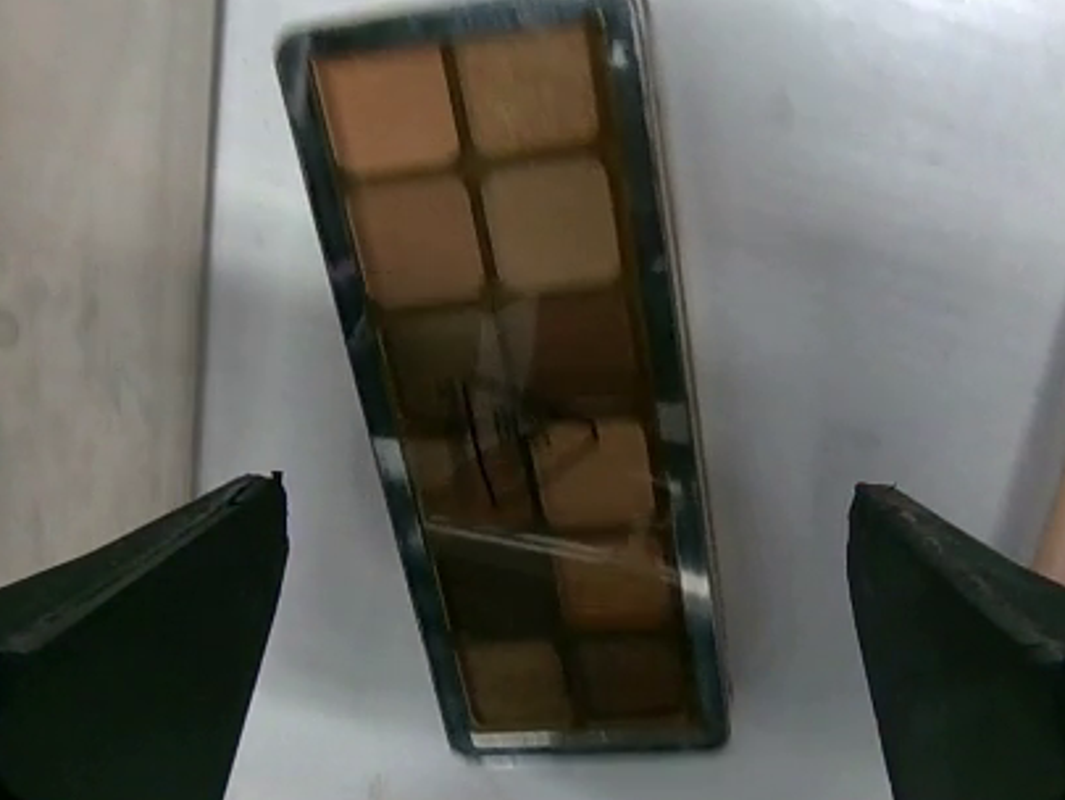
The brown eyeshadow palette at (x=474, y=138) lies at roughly 15.2 centimetres from the camera.
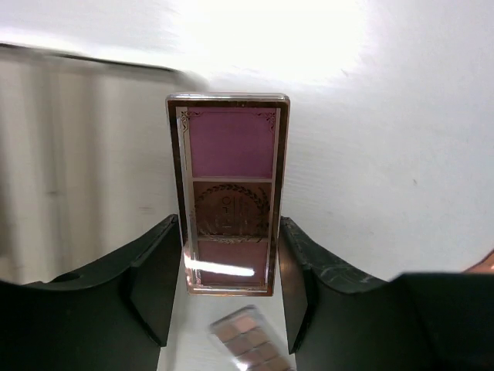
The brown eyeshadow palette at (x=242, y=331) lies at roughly 29.0 centimetres from the camera.
